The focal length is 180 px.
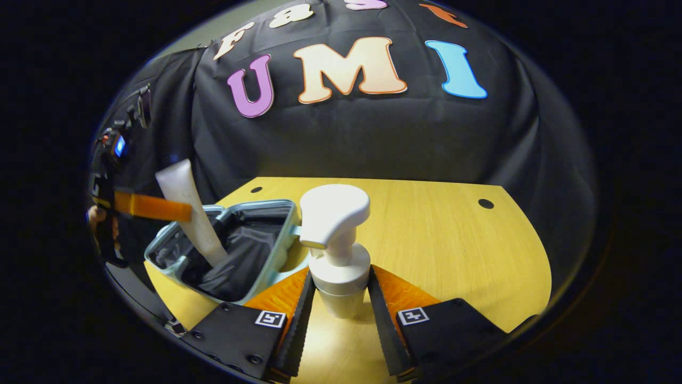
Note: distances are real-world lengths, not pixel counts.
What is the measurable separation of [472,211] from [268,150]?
2.623 feet

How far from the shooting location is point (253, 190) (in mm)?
680

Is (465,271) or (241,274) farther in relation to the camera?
(241,274)

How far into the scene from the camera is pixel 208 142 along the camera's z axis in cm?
75.0

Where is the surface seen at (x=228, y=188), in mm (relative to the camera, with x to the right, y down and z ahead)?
(-695, -62, 896)

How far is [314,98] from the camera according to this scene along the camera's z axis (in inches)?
20.03

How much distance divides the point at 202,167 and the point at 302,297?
118.0cm

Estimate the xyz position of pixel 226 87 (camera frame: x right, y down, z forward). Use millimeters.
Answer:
(-586, -637, 538)

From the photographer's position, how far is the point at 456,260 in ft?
0.831

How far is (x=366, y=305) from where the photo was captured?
21.1cm

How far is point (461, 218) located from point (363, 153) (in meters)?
0.396

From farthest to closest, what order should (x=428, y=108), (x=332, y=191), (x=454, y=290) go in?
1. (x=428, y=108)
2. (x=454, y=290)
3. (x=332, y=191)

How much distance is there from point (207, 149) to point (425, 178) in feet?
3.874

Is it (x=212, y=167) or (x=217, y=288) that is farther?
(x=212, y=167)

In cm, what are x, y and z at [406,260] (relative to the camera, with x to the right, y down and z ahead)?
(12.6, 13.5, 28.6)

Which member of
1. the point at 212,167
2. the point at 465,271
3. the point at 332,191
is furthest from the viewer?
the point at 212,167

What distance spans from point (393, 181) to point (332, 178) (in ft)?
0.781

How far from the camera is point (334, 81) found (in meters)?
0.460

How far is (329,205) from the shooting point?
0.077 meters

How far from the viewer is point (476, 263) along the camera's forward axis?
228 millimetres

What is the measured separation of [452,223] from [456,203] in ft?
0.356

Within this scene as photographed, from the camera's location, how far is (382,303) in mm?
81

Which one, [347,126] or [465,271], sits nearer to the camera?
[465,271]
